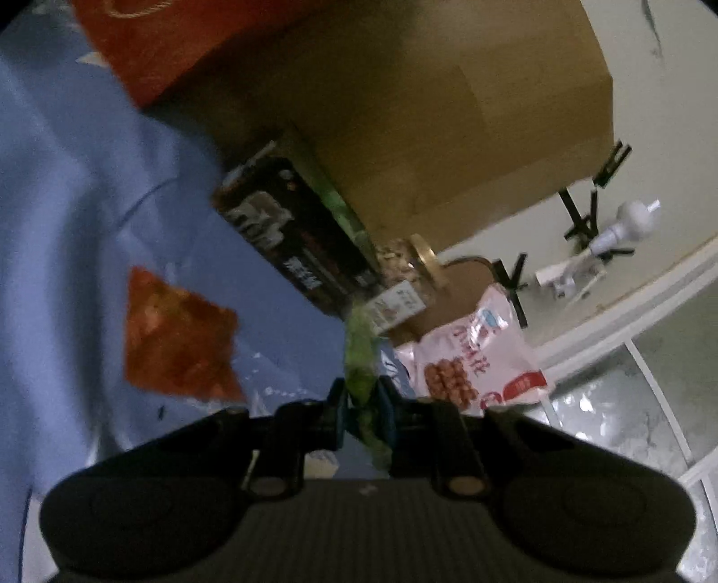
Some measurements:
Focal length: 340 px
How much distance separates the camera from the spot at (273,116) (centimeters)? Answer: about 34.0 centimeters
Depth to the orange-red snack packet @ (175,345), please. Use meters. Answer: about 0.162 meters
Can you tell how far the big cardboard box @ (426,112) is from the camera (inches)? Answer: about 14.1 inches
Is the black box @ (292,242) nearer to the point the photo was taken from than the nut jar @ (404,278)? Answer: yes
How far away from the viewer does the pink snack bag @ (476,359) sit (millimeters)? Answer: about 536 millimeters
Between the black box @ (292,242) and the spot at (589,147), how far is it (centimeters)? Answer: about 47.2 centimeters
